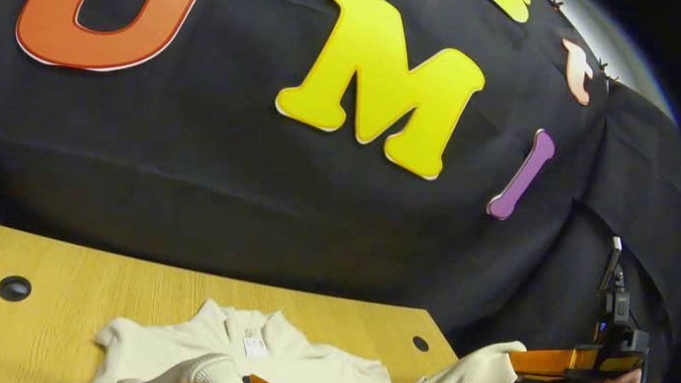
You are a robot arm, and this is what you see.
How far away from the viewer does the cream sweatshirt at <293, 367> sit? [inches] 15.0in
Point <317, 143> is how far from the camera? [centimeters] 47.9cm
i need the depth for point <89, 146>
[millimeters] 342mm
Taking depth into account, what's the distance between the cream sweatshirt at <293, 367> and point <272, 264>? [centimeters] 22.8cm
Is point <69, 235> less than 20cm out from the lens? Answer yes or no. no
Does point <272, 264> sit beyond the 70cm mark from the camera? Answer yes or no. no
